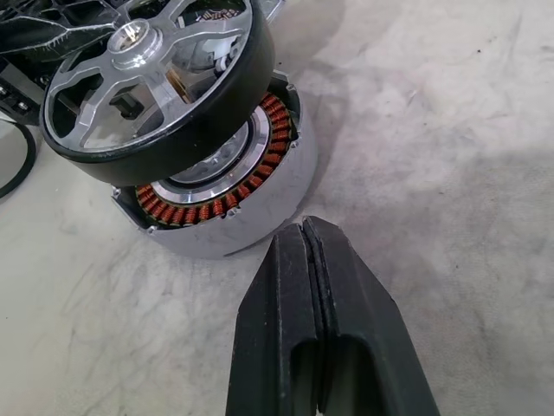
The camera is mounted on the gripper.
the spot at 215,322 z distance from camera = 12.4 cm
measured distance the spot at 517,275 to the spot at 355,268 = 6.2 cm
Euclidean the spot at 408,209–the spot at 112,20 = 11.7 cm
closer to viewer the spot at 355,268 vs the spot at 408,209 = The spot at 355,268
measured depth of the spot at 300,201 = 13.7 cm
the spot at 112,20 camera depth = 11.0 cm
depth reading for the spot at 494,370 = 9.0 cm
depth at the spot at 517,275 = 9.9 cm
